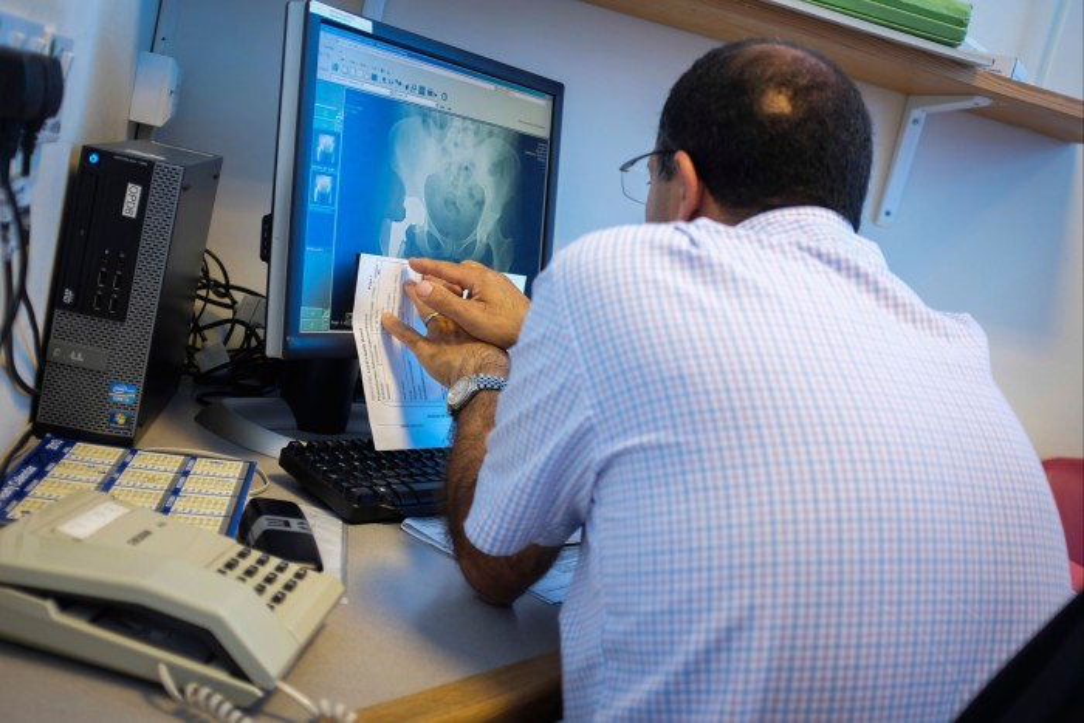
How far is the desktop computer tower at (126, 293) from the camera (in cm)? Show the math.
Edge pixels: (151, 142), (94, 441)
True span ≈ 30.6 cm
Span in pixels = sqrt((151 - 94)^2 + (441 - 142)^2) = 304 px
Focal length ≈ 920 px
Depth = focal length * true span / span in pixels = 920 * 30.6 / 304 = 92.6 cm
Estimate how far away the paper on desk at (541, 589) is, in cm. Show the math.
Edge pixels: (402, 529), (580, 547)
True span ≈ 18.0 cm
Span in pixels = sqrt((580 - 402)^2 + (547 - 529)^2) = 179 px
Depth = focal length * true span / span in pixels = 920 * 18.0 / 179 = 92.5 cm
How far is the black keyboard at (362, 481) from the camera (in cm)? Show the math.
Edge pixels: (279, 465), (446, 465)
True span ≈ 17.6 cm
Span in pixels = 446 - 279 = 167 px
Depth = focal length * true span / span in pixels = 920 * 17.6 / 167 = 97.0 cm
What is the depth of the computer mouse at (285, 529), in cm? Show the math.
Edge pixels: (237, 536), (323, 564)
True span ≈ 7.8 cm
Span in pixels = sqrt((323 - 237)^2 + (564 - 536)^2) = 90 px
Depth = focal length * true span / span in pixels = 920 * 7.8 / 90 = 79.7 cm
